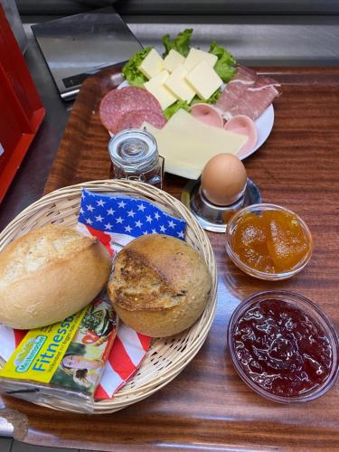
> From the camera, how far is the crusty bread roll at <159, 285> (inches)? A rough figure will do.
around 21 in
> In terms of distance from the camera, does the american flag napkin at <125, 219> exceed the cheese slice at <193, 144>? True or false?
false
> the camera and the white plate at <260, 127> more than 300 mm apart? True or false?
true
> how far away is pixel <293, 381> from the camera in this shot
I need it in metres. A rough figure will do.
around 0.54 m
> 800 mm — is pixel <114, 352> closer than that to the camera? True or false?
true
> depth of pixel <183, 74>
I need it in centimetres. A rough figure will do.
around 76 cm
